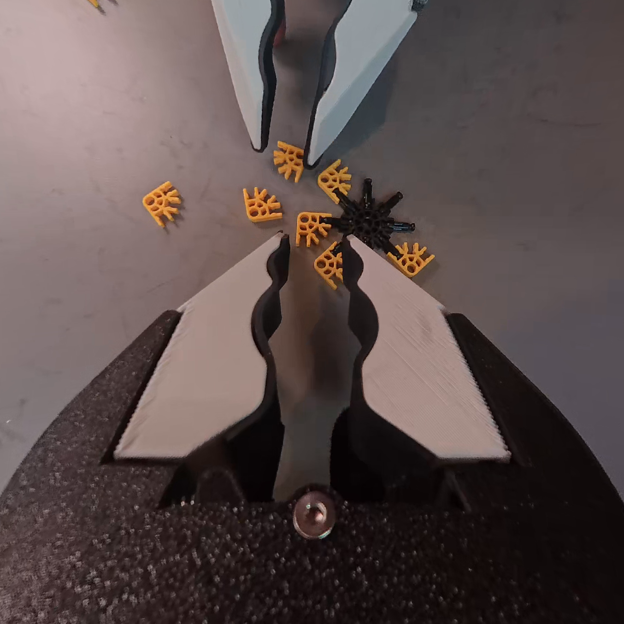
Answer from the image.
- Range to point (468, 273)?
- 15.7 cm
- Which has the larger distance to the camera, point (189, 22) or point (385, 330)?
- point (189, 22)
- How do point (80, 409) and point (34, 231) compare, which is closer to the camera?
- point (80, 409)
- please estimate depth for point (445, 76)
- 16.7 cm
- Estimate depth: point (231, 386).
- 7.8 cm
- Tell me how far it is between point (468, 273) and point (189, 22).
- 17.4 cm
